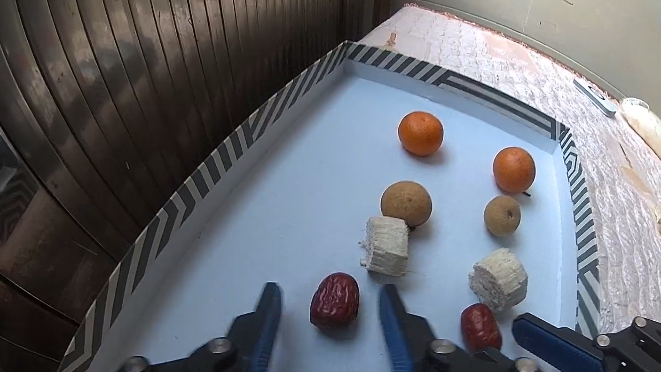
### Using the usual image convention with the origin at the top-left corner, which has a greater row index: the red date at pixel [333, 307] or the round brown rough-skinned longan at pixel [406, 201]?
The red date

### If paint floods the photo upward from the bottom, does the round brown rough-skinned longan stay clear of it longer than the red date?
Yes

